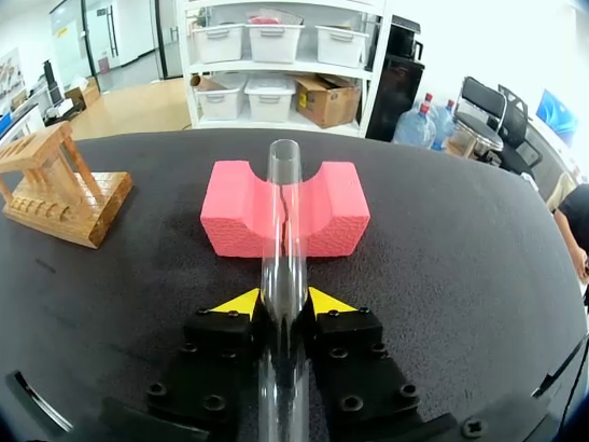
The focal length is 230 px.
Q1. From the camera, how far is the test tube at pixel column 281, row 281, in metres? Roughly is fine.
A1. Approximately 0.10 metres.

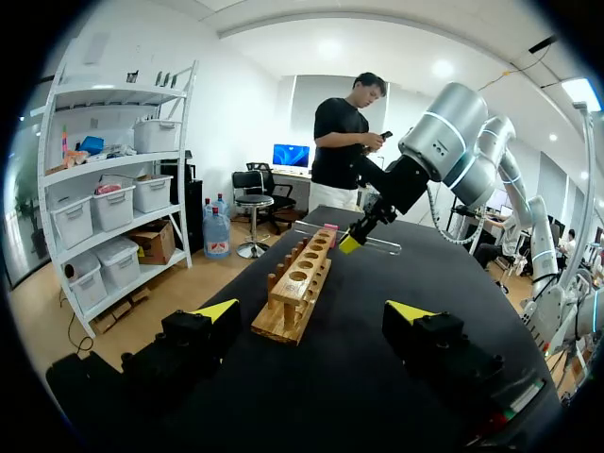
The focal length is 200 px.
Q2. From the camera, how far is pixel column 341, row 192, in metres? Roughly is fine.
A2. Approximately 1.20 metres.

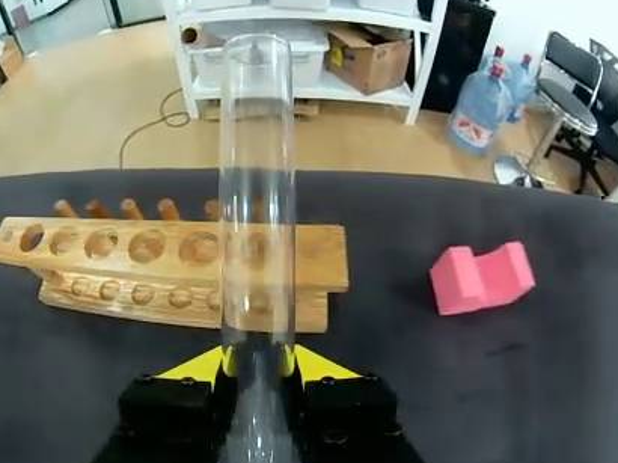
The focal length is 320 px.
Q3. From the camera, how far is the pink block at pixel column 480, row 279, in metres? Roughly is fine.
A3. Approximately 0.21 metres.

